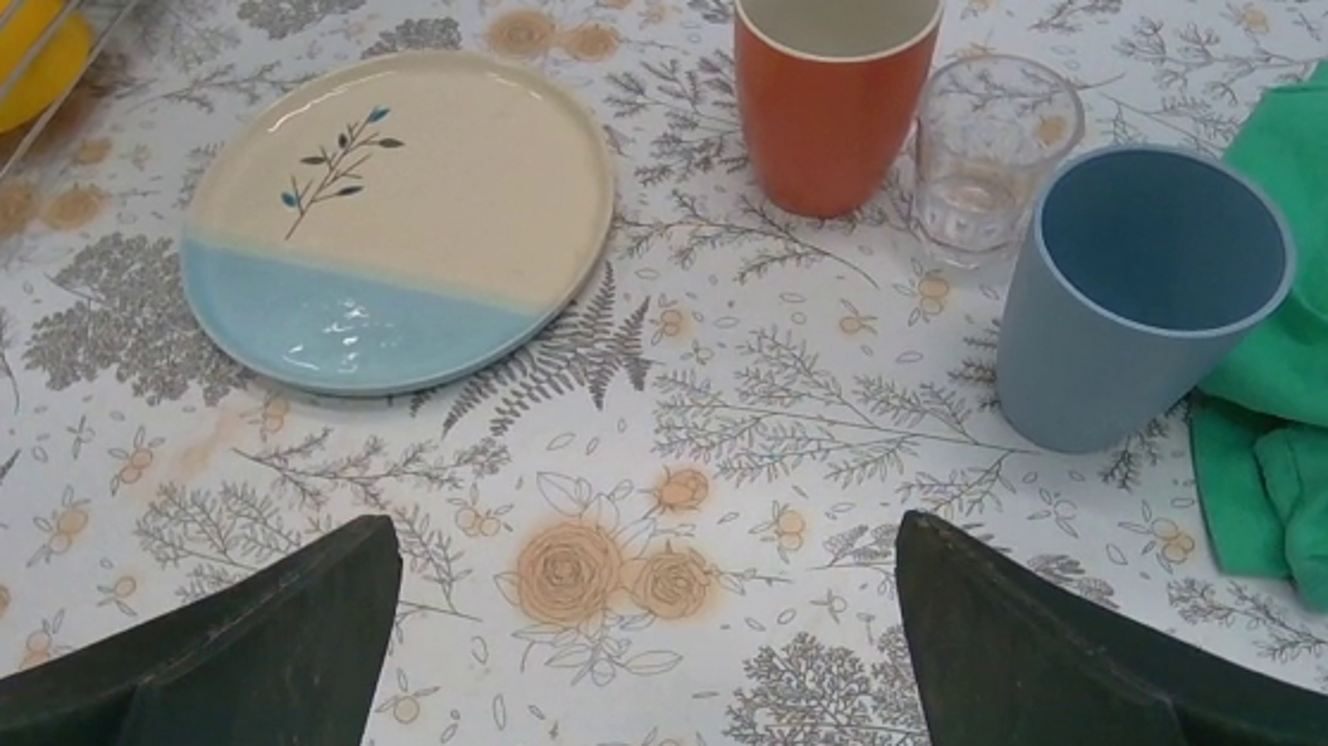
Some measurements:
(1) Would pulling the blue cup toward the orange mug mean dragging it to the right in the image?
Solution: no
(2) Suppose a life-size photo of the orange mug is scaled to the real-world size of the cream-and-blue plate @ [406, 215]. Does it get enlarged?
Solution: yes
(3) Which way do you tap the orange mug, left or right in this view, to close the gap between it and the blue cup?
Solution: right
(4) If a list named the cream-and-blue plate @ [406, 215] as the bulky one and the orange mug as the compact one, would the list contain an error?
Solution: no
(5) Could the gripper sweep through the whole left half of the photo and hit the cream-and-blue plate @ [406, 215]?
Solution: yes
(6) If this photo were flipped upside down, would the blue cup appear above the orange mug?
Solution: yes
